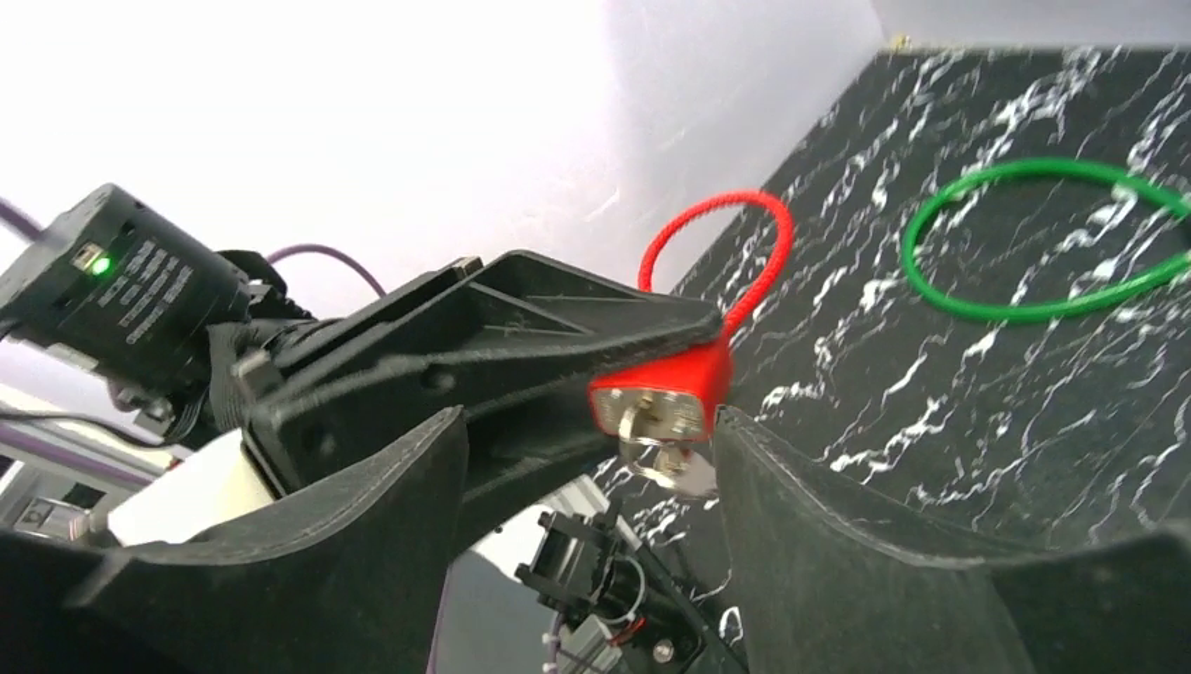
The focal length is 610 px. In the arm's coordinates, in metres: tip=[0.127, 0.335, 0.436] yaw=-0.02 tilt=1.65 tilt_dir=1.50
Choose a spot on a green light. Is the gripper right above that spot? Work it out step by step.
Green light: pixel (100, 266)
Spot straight below the gripper: below the picture
Error right in the picture ≈ -0.117 m
Error up in the picture ≈ 0.058 m
Picture right, in the arm's axes = (cos(yaw), sin(yaw)) = (cos(-0.02), sin(-0.02)) = (1.000, -0.020)
Picture up, in the arm's axes = (-sin(yaw), cos(yaw)) = (0.020, 1.000)
Move = error right · picture right + error up · picture up = -0.117 · (1.000, -0.020) + 0.058 · (0.020, 1.000) = (-0.116, 0.060) m
Goal = tip + move = (0.127, 0.335) + (-0.116, 0.060) = (0.011, 0.395) m
Length of the move = √((-0.116)² + 0.060²) = 0.131 m
Lined up (within 0.02 m)? 0.131 ≥ 0.02, so no
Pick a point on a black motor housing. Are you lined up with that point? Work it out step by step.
Black motor housing: pixel (134, 288)
Spot straight below the gripper: below the picture
Error right in the picture ≈ -0.119 m
Error up in the picture ≈ 0.059 m
Picture right, in the arm's axes = (cos(yaw), sin(yaw)) = (cos(-0.02), sin(-0.02)) = (1.000, -0.020)
Picture up, in the arm's axes = (-sin(yaw), cos(yaw)) = (0.020, 1.000)
Move = error right · picture right + error up · picture up = -0.119 · (1.000, -0.020) + 0.059 · (0.020, 1.000) = (-0.118, 0.061) m
Goal = tip + move = (0.127, 0.335) + (-0.118, 0.061) = (0.009, 0.396) m
Length of the move = √((-0.118)² + 0.061²) = 0.133 m
Lined up (within 0.02 m)? 0.133 ≥ 0.02, so no
